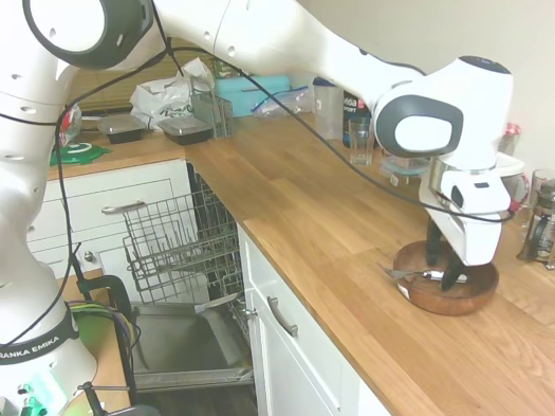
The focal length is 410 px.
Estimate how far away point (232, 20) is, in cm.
44.7
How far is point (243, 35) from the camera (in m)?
0.456
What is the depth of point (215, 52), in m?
0.487
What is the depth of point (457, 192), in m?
0.546
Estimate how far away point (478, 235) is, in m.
0.541
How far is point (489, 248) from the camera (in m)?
0.552
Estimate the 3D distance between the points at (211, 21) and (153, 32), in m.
0.076
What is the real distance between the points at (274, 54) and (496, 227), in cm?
35.5
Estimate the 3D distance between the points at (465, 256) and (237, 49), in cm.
39.3
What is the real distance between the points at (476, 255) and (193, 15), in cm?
45.4
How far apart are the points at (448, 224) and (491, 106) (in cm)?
18.2
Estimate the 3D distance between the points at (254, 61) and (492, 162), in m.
0.333
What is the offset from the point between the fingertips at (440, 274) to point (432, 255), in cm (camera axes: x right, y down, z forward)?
-0.8, -3.1, 1.7
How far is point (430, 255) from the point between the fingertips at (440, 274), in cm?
3.7
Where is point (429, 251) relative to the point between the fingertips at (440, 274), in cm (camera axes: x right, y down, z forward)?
-1.5, -3.9, 1.0
